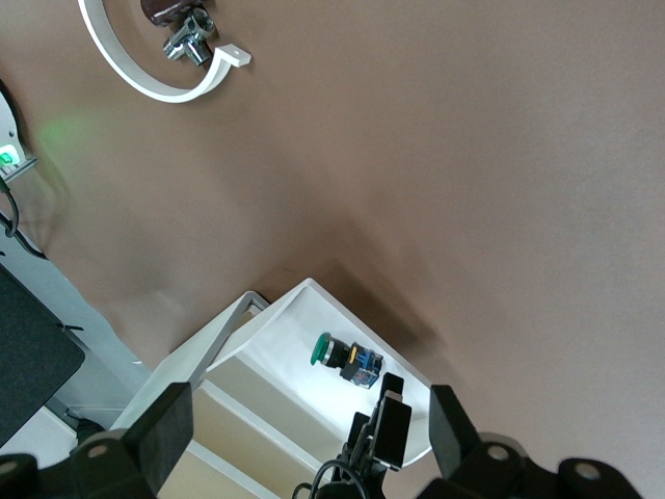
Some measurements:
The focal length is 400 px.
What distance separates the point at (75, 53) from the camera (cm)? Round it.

46 centimeters

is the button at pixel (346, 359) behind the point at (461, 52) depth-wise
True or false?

true

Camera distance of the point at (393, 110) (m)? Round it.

0.38 meters

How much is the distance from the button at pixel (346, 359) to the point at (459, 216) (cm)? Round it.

20 centimeters

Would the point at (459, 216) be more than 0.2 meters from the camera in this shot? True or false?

true

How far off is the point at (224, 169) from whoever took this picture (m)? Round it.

0.49 meters

